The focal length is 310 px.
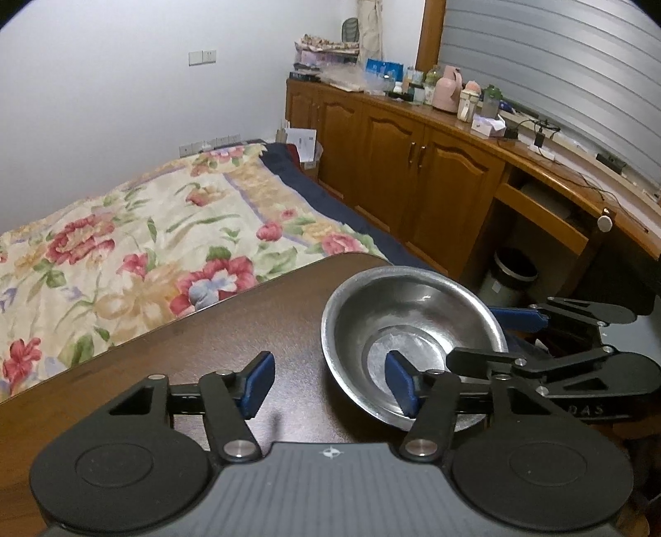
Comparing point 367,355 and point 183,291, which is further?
point 183,291

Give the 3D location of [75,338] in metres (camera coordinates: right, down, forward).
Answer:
(-0.541, 0.107, 0.467)

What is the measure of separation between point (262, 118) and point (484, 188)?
5.106 ft

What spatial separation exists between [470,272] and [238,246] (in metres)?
1.023

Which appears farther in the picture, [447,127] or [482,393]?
[447,127]

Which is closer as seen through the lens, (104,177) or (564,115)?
(564,115)

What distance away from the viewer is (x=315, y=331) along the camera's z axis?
23.5cm

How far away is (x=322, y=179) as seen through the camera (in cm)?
187.1

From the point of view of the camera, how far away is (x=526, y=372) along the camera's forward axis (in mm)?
136

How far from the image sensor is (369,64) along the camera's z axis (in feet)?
4.844

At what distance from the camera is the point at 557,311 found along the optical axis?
0.185m

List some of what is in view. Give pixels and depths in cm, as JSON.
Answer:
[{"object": "bin", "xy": [508, 277], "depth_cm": 124.5}, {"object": "steel bowl", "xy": [413, 331], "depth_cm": 22.4}, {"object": "floral cover", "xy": [145, 248], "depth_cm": 69.9}, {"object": "dark wooden table", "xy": [207, 351], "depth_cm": 21.0}]

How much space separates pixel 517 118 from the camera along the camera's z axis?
1.092 metres

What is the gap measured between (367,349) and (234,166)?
3.462 feet

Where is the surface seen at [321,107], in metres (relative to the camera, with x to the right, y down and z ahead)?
(-0.076, -1.059, 1.593)

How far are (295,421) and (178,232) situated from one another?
73.1 cm

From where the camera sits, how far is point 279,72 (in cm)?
166.9

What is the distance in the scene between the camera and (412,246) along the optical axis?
145.6 cm
